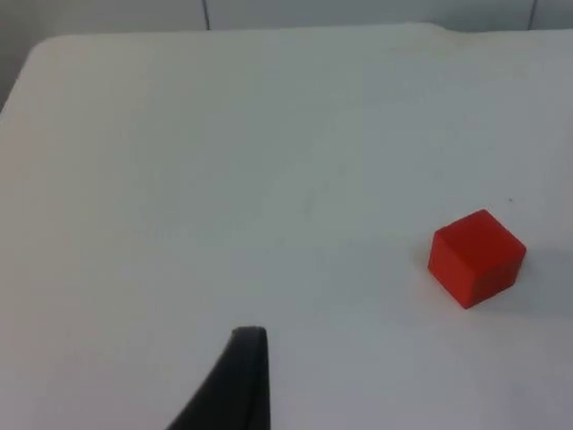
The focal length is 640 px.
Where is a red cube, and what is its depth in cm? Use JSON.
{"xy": [477, 257], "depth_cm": 47.3}
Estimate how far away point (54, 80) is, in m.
0.740
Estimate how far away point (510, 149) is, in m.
0.630
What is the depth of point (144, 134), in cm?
66.6
